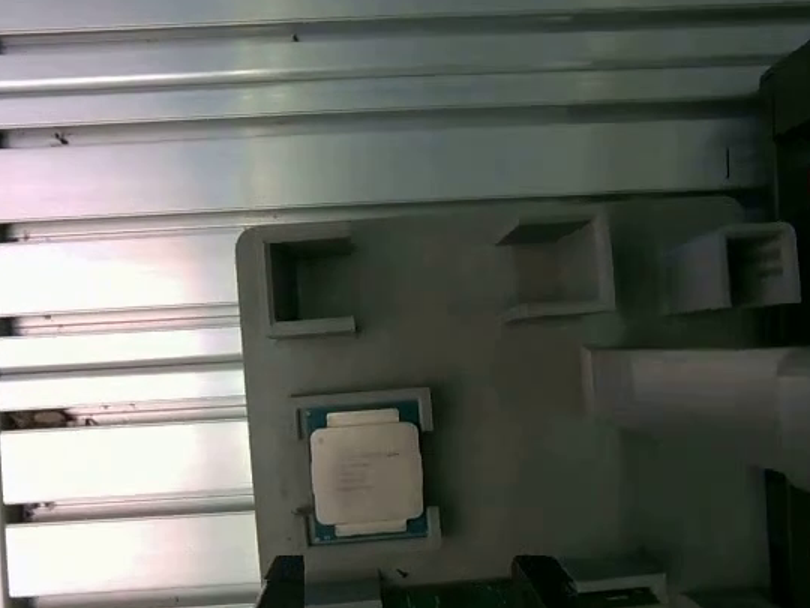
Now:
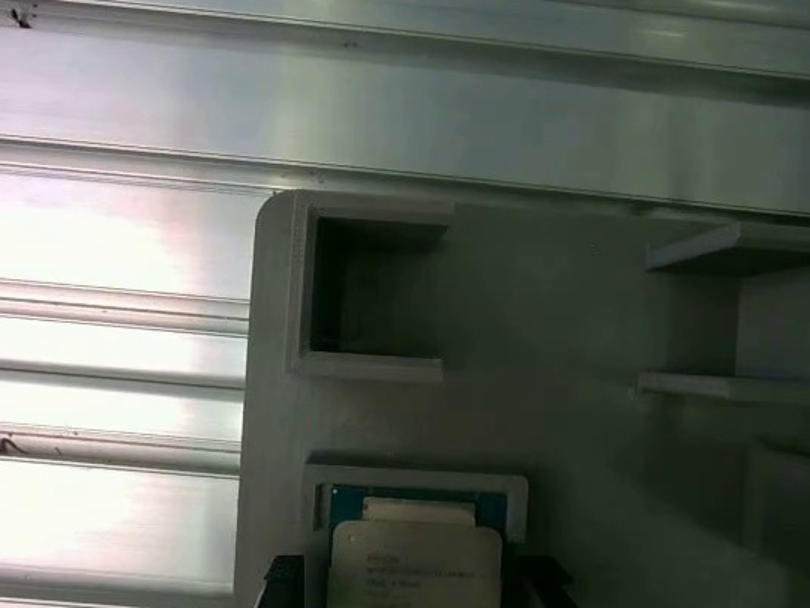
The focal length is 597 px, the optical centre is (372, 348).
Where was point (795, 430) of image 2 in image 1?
[606, 335]
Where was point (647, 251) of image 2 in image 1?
[491, 232]
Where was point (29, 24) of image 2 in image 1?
[67, 141]
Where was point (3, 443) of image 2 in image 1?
[87, 421]
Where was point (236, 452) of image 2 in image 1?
[243, 402]
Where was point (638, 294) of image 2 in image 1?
[489, 261]
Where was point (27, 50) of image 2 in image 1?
[68, 159]
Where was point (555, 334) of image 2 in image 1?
[439, 294]
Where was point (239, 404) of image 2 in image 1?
[240, 370]
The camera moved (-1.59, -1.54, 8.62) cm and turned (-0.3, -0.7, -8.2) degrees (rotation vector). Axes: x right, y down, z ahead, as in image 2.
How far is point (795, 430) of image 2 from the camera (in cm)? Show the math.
Same point in image 1: (606, 335)
Lens distortion: small
Without the rotation = (606, 335) rotated by (0.3, 0.7, 8.2) degrees = (614, 366)
Parallax in x = 614 - 795 = -181 px
Pixels from centre = 614 - 372 = 242 px
Depth = (focal length · move right - pixels from centre · move ahead) / parallax = (597 · (-1.59) - 242 · 8.62) / (-181) = (-949.23 - 2086.04) / (-181) = -3035.27 / (-181) = 16.8 cm
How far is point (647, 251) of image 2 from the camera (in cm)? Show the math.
Same point in image 1: (491, 232)
Lens distortion: small
Without the rotation = (491, 232) rotated by (0.3, 0.7, 8.2) degrees = (514, 247)
Parallax in x = 514 - 647 = -133 px
Pixels from centre = 514 - 372 = 142 px
Depth = (focal length · move right - pixels from centre · move ahead) / parallax = (597 · (-1.59) - 142 · 8.62) / (-133) = (-949.23 - 1224.04) / (-133) = -2173.27 / (-133) = 16.3 cm
